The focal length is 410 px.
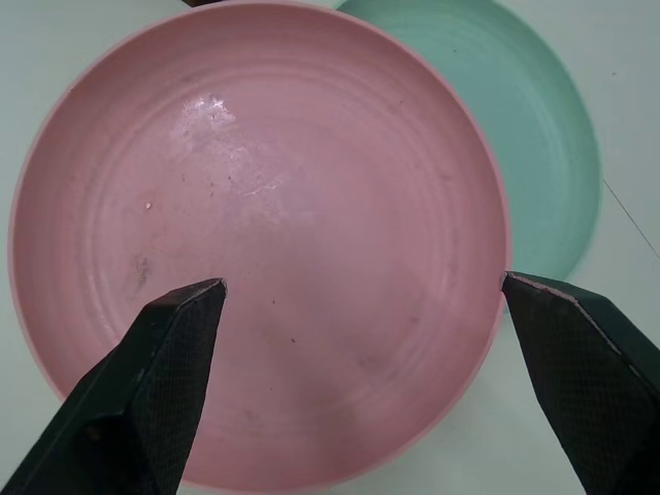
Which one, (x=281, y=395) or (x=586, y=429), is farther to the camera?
(x=281, y=395)

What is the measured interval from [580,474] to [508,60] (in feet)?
0.748

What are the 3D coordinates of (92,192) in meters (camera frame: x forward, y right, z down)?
(0.175, -0.101, -0.025)

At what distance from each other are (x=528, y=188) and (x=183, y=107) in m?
0.187

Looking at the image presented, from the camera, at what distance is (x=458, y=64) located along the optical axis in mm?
235

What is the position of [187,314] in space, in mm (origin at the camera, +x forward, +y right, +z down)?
(78, -26, 12)

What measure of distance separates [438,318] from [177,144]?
0.459 ft

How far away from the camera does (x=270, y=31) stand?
0.567ft

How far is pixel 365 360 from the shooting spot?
0.604 feet

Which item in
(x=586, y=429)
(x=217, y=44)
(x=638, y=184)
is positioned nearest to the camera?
(x=586, y=429)

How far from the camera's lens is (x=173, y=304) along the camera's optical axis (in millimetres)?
78

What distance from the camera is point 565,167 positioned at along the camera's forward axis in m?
0.234

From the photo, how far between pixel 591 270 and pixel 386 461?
0.535ft

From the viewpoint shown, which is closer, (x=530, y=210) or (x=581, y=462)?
(x=581, y=462)

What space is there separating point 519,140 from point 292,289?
155 mm

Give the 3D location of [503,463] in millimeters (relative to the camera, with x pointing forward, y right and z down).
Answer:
(209, 90, 108)

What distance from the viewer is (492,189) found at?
17.5 centimetres

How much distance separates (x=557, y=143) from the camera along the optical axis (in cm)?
23.5

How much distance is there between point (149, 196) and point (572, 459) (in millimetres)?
175

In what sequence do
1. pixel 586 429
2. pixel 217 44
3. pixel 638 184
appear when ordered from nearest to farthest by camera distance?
pixel 586 429
pixel 217 44
pixel 638 184

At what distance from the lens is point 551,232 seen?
229mm

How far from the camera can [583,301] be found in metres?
0.071

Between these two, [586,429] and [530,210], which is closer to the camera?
[586,429]
